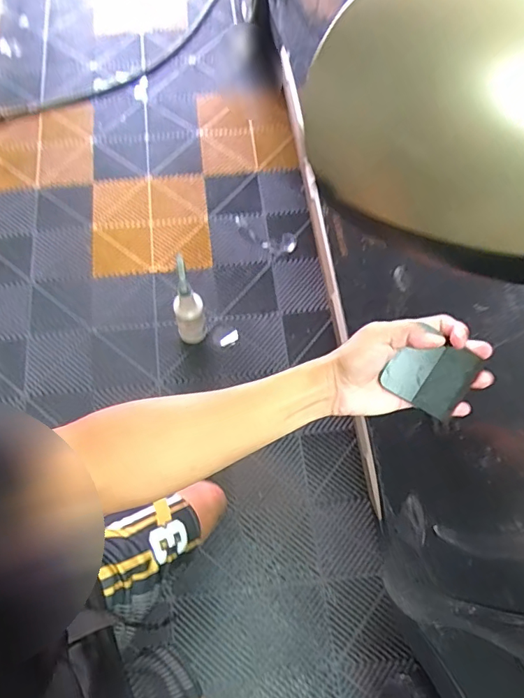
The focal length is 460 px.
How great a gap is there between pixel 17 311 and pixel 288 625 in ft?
4.293

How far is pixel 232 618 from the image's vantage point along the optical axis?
3.892ft

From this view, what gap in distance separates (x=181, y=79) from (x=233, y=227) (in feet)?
3.159

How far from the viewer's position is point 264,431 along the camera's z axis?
15.10 inches

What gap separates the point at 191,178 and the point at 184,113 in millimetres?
339

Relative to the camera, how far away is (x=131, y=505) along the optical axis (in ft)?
1.159

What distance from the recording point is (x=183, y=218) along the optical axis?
5.838 ft

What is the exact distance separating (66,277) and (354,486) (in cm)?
124.8

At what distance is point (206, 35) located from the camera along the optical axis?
220.1 centimetres

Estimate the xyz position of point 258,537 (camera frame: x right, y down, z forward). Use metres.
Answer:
(-0.009, 0.532, 1.266)

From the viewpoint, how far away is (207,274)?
1.680m

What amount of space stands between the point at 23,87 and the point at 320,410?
2457mm

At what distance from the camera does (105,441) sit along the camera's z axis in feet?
1.138

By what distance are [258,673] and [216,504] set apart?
0.688 metres

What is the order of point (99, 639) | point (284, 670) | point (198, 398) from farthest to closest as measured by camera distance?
point (284, 670) > point (99, 639) > point (198, 398)

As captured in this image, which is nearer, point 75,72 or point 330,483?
point 330,483

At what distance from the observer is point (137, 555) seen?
528 millimetres

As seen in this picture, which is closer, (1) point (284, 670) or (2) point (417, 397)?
(2) point (417, 397)

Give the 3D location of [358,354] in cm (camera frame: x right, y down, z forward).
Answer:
(7.9, 0.6, 38.9)

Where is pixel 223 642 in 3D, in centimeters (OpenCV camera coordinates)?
(-10.0, 77.7, 116.6)

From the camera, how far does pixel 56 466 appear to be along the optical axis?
32.6 centimetres

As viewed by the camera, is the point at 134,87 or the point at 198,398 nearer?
the point at 198,398

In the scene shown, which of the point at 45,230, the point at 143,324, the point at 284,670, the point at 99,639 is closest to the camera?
the point at 99,639
